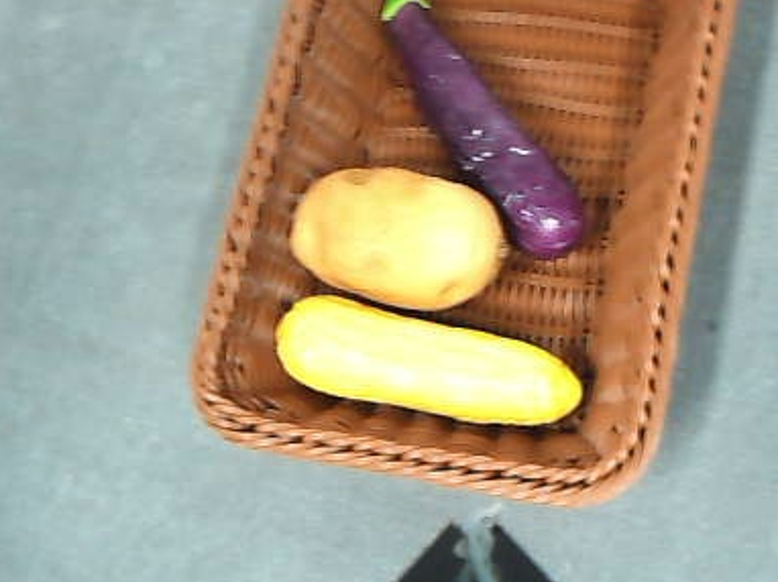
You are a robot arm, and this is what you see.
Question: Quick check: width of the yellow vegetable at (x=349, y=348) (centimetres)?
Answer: 3.7 cm

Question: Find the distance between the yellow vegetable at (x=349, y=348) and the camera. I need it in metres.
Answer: Maybe 0.381 m.

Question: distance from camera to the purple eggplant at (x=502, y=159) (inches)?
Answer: It's roughly 15.4 in from the lens.

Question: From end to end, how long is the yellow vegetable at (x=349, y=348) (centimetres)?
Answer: close to 12.9 cm

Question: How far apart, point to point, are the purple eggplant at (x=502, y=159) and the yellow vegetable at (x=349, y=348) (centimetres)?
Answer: ~10.4 cm

